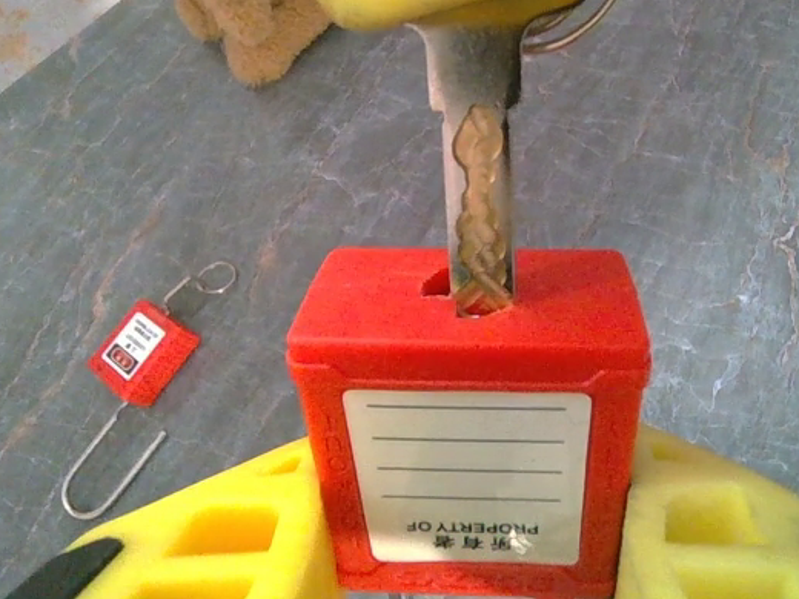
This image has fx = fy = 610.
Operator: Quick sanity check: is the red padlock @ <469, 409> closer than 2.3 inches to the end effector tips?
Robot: yes
